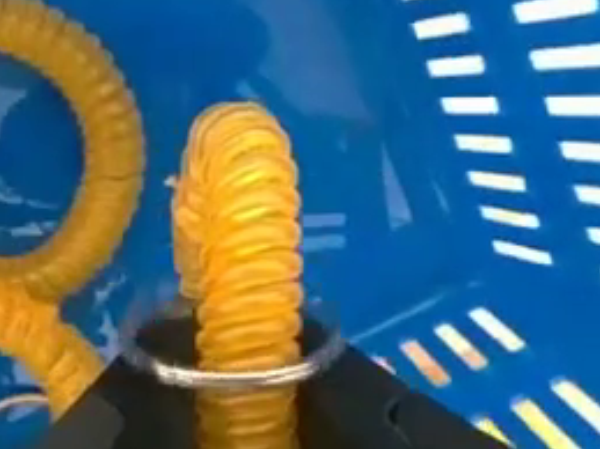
Going by depth from the camera, is pixel <107, 165> the nearer one relative to the orange spring keychain at <237, 278>? Answer: no
Going by depth from the camera, is pixel <200, 89> the nearer one relative to pixel <355, 383>? Answer: no
Going by depth from the camera, is pixel <35, 410> the nearer one relative to pixel <568, 33>? Answer: no
What's the range from the camera to pixel <19, 357>? Reply in plain English. Answer: From the viewpoint of this photo, pixel <19, 357> is 116 millimetres away.
Give the depth of pixel <228, 54> relative to the camera. Reply in plain English. Answer: In this image, the depth of pixel <228, 54> is roughly 129 millimetres.
Let me check the distance from pixel <35, 410> to pixel <107, 165>. Reply in plain English. Answer: The distance separating pixel <35, 410> and pixel <107, 165> is roughly 49 millimetres.
